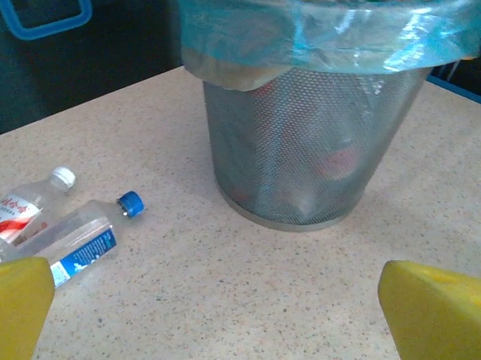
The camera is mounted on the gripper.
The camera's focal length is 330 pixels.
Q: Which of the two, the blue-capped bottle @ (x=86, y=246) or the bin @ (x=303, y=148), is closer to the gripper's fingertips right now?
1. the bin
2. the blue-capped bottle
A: 1. the bin
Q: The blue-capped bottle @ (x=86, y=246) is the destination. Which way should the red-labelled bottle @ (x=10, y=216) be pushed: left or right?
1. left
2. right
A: 2. right
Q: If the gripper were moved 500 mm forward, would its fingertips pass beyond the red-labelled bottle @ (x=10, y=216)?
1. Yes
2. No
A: 1. Yes
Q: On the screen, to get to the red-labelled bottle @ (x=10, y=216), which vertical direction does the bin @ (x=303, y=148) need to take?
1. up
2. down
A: 2. down
